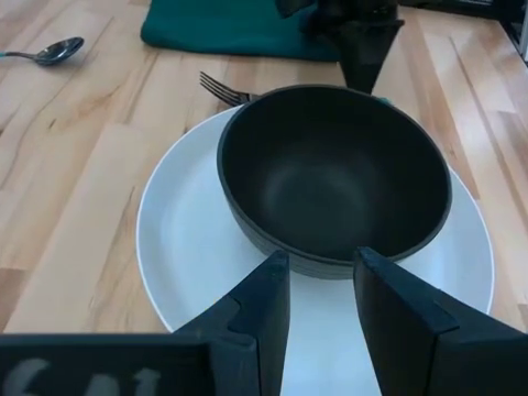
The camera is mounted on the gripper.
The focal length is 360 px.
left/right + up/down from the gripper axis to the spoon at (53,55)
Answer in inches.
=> left: 9.8, then up: 2.9
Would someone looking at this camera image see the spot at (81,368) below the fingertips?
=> yes
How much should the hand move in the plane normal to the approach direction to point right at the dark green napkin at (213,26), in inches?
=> left: 3.9, then up: 4.2
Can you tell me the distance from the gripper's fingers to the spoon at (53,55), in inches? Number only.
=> 15.2
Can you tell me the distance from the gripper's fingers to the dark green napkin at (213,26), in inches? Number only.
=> 15.9
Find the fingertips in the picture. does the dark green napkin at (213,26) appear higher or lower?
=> higher
